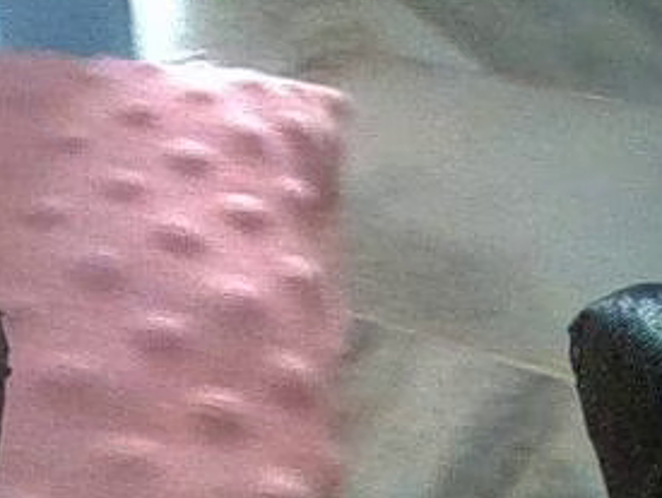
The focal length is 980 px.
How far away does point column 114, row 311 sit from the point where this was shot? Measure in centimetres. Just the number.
18.0
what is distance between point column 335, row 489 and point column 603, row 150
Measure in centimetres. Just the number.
71.8
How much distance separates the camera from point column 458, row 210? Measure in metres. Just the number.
0.781
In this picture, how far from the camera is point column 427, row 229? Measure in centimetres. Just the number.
76.4
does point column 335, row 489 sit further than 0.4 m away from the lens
No
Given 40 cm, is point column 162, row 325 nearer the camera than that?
Yes
